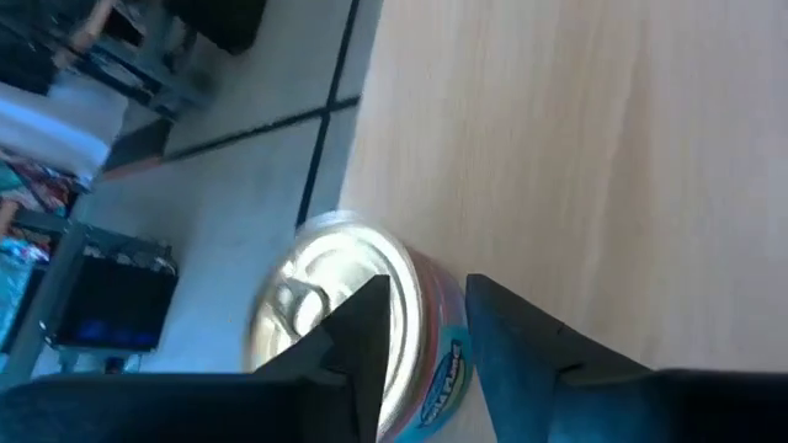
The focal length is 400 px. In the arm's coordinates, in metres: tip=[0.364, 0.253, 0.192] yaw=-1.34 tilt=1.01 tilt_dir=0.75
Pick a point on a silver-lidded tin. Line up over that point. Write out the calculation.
Silver-lidded tin: pixel (342, 251)
Spot straight below the gripper: (512, 327)
Gap right in the image ≈ -0.040 m
Gap up in the image ≈ 0.025 m
Image right, in the arm's axes = (cos(yaw), sin(yaw)) = (cos(-1.34), sin(-1.34)) = (0.229, -0.973)
Image up, in the arm's axes = (-sin(yaw), cos(yaw)) = (0.973, 0.229)
Move = gap right × image right + gap up × image up = -0.040 × (0.229, -0.973) + 0.025 × (0.973, 0.229) = (0.015, 0.045) m
Goal = tip + move = (0.364, 0.253) + (0.015, 0.045) = (0.379, 0.298) m
Length of the move = √(0.015² + 0.045²) = 0.047 m
Lined up already (within 0.02 m)? 0.047 ≥ 0.02, so no
